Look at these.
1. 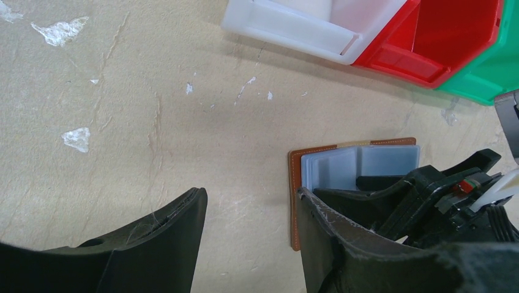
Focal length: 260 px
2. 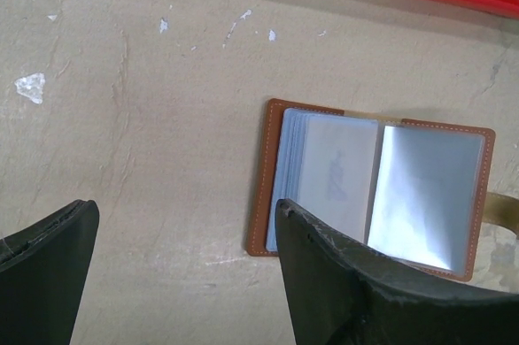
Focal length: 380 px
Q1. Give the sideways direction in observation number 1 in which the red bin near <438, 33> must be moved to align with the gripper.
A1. left

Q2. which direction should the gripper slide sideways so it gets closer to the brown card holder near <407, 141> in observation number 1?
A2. right

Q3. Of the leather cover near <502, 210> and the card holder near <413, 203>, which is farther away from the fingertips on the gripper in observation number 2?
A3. the leather cover

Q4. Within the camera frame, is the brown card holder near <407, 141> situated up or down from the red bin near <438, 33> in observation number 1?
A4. down

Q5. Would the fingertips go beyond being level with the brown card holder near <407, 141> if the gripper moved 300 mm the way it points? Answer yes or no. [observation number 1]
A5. yes

